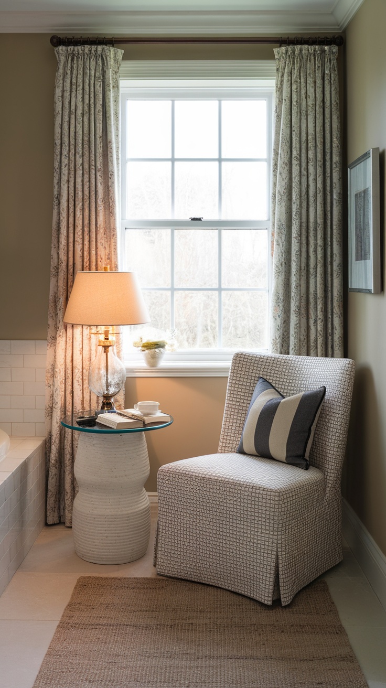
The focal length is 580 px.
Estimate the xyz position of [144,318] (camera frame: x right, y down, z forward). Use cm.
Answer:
(-24, -13, 289)

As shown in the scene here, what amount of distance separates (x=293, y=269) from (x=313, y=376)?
2.11 feet

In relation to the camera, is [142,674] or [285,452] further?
[285,452]

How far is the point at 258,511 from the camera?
2.30 metres

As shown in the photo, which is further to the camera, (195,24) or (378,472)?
(195,24)

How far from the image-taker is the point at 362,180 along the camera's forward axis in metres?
2.69

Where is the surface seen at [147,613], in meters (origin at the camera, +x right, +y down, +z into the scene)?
(-0.18, 1.05, 2.28)

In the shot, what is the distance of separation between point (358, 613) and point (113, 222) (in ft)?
7.21

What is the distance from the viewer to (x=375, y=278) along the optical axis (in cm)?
250

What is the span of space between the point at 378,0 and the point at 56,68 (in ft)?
5.49

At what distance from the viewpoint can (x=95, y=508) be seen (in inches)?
106

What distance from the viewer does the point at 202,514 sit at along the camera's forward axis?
8.02ft

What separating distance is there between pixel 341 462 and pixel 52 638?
137 centimetres

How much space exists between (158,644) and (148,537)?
76cm

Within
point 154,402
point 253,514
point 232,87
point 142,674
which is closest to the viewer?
point 142,674

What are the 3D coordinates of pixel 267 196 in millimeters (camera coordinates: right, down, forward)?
(434, -859, 3406)

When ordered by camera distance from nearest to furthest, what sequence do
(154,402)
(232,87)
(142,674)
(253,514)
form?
1. (142,674)
2. (253,514)
3. (154,402)
4. (232,87)

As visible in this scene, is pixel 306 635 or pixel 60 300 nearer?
pixel 306 635

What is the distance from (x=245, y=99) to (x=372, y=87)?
0.93m

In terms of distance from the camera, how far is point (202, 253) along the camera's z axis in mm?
3418

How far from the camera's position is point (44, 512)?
319cm

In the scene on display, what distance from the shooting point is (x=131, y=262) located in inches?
135

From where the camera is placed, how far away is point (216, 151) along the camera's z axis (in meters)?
3.40
